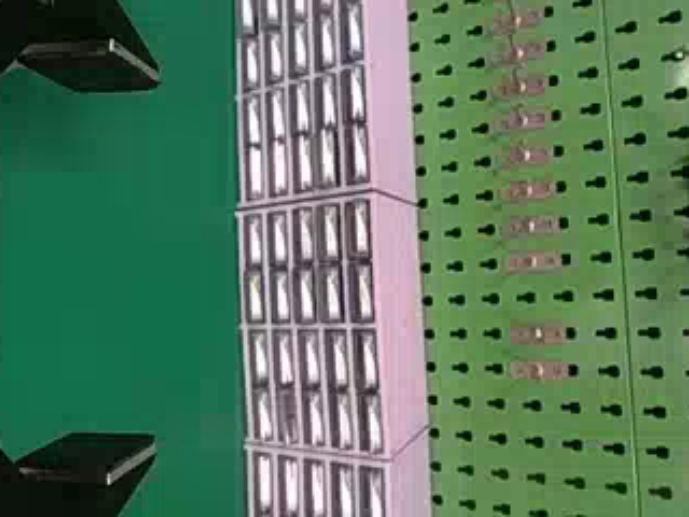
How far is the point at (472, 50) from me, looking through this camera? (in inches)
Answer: 26.8 inches
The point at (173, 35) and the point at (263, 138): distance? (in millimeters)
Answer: 166 millimeters
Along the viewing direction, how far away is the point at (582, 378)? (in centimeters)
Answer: 59.1 centimeters
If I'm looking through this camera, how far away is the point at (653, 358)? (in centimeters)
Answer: 55.1 centimeters
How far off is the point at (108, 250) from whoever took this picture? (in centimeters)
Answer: 51.5 centimeters
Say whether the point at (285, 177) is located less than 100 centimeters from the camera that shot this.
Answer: Yep
